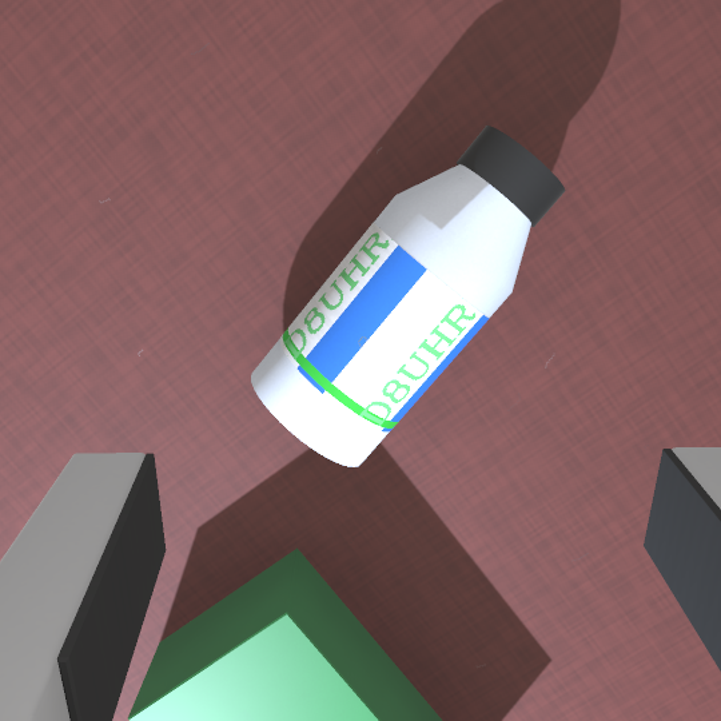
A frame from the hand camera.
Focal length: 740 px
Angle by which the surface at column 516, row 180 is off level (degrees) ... 1
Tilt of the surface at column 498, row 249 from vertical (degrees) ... 56
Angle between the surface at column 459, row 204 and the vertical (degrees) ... 53
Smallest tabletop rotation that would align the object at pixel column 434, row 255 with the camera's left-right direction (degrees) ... 51
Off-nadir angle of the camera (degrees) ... 14
